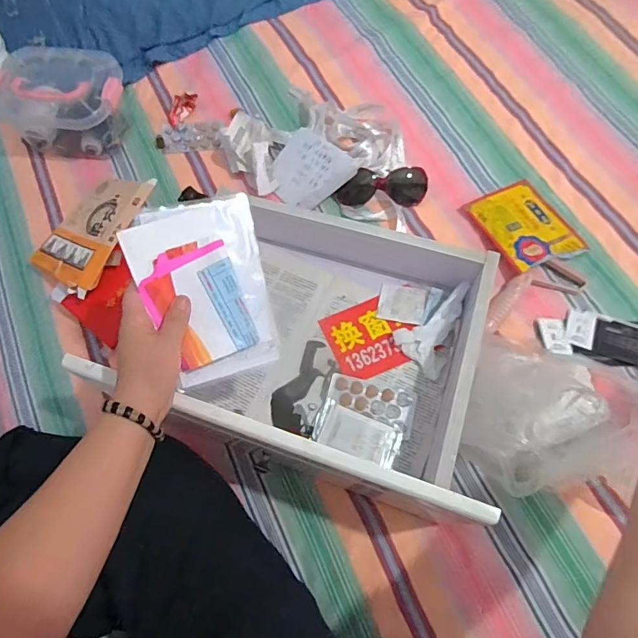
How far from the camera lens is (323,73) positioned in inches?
31.52

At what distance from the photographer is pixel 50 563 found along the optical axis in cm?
30.2

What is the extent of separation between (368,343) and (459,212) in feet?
0.826

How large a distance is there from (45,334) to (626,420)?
756 millimetres

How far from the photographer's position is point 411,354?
596 millimetres

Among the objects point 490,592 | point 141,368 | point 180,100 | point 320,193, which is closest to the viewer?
point 141,368

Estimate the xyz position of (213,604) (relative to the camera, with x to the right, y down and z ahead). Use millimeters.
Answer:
(-112, 301, 473)

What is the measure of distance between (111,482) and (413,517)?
35.7cm

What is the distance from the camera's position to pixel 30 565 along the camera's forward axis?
294 millimetres

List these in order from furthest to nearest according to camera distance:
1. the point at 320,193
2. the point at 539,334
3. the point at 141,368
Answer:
the point at 320,193 > the point at 539,334 > the point at 141,368

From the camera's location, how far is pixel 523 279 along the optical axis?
25.22 inches

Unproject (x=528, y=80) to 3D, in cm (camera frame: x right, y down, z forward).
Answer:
(35.0, -40.3, 79.0)

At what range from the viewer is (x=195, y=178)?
73.4 centimetres

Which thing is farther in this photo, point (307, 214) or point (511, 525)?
point (307, 214)

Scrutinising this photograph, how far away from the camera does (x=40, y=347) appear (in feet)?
2.099

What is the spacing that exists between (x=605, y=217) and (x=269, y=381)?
55.0cm

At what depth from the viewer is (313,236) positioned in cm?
65.6

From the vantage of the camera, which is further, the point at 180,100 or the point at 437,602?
the point at 180,100

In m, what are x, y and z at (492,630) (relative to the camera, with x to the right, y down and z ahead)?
(0.183, 0.332, 0.499)

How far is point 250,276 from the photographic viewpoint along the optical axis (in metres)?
0.455

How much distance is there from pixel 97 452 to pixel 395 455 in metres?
0.337

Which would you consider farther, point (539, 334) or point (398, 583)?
point (539, 334)

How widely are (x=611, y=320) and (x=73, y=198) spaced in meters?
0.817
